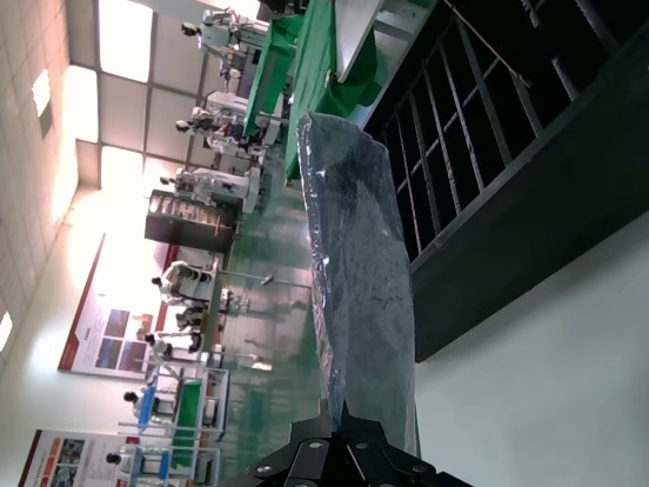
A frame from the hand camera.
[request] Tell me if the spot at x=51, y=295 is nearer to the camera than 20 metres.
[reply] yes
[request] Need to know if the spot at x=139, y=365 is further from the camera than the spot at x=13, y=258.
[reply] yes
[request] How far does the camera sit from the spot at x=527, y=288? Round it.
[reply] Measured from the camera, the spot at x=527, y=288 is 0.5 metres away.
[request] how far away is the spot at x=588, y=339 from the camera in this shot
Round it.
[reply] Seen from the camera, the spot at x=588, y=339 lies at a depth of 0.5 metres.
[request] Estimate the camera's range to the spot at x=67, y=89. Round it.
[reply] Looking through the camera, the spot at x=67, y=89 is about 7.7 metres away.
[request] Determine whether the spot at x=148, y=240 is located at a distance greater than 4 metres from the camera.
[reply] yes
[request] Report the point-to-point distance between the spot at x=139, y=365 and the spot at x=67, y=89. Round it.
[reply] Taking depth into account, the spot at x=139, y=365 and the spot at x=67, y=89 are 4.9 metres apart.
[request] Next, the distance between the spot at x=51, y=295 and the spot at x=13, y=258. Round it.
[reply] The vector from the spot at x=51, y=295 to the spot at x=13, y=258 has a length of 1.4 metres.
